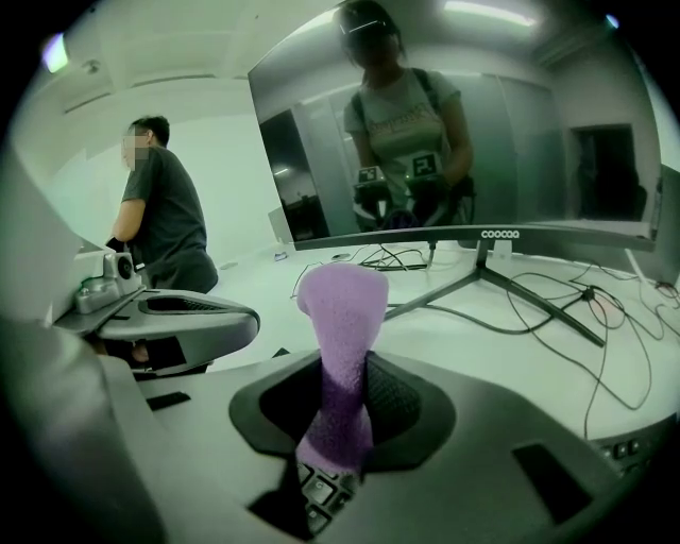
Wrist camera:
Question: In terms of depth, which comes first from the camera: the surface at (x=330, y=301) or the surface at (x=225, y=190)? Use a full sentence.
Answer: Of the surface at (x=330, y=301) and the surface at (x=225, y=190), the one in front from the camera's view is the surface at (x=330, y=301).

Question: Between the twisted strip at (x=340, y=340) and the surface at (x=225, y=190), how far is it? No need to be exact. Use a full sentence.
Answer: Measured point to point, the surface at (x=225, y=190) and the twisted strip at (x=340, y=340) are 1.85 metres apart.

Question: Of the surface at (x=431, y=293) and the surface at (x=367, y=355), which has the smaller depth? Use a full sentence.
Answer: For the surface at (x=431, y=293) versus the surface at (x=367, y=355), closer to the camera is the surface at (x=367, y=355).

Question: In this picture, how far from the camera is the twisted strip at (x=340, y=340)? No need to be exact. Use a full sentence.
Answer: Measured from the camera, the twisted strip at (x=340, y=340) is 0.09 metres away.

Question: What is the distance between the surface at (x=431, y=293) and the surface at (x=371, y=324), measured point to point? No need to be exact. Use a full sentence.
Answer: The actual distance between the surface at (x=431, y=293) and the surface at (x=371, y=324) is close to 0.16 metres.

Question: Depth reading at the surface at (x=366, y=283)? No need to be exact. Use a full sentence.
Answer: Along the camera's viewing axis, the surface at (x=366, y=283) is 0.11 metres out.

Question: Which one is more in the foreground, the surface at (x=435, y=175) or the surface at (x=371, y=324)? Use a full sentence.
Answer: Between the surface at (x=371, y=324) and the surface at (x=435, y=175), the nearer to the camera turns out to be the surface at (x=371, y=324).

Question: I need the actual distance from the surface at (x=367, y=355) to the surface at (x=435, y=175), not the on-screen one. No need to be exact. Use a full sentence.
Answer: From the surface at (x=367, y=355) to the surface at (x=435, y=175) it is 0.18 metres.

